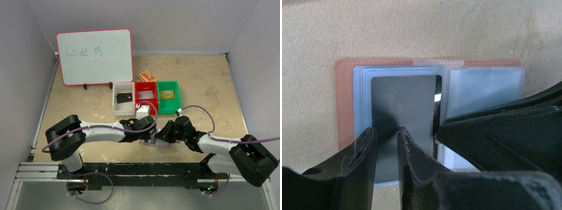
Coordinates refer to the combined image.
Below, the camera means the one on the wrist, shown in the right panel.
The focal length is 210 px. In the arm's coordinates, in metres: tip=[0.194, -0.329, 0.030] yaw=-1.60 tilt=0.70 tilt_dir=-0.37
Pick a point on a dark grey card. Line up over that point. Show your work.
Dark grey card: at (402, 100)
Spot straight below the gripper: (382, 125)
Offset right in the picture ≈ 0.016 m
Offset up in the picture ≈ 0.020 m
Picture right, in the arm's axes = (cos(yaw), sin(yaw)) = (cos(-1.60), sin(-1.60)) = (-0.029, -1.000)
Picture up, in the arm's axes = (-sin(yaw), cos(yaw)) = (1.000, -0.029)
Move = offset right × picture right + offset up × picture up = 0.016 × (-0.029, -1.000) + 0.020 × (1.000, -0.029) = (0.020, -0.017) m
Target = tip + move = (0.194, -0.329) + (0.020, -0.017) = (0.214, -0.346) m
Distance to move = √(0.020² + (-0.017)²) = 0.026 m
Lined up before the move (within 0.02 m)? 0.026 ≥ 0.02, so no
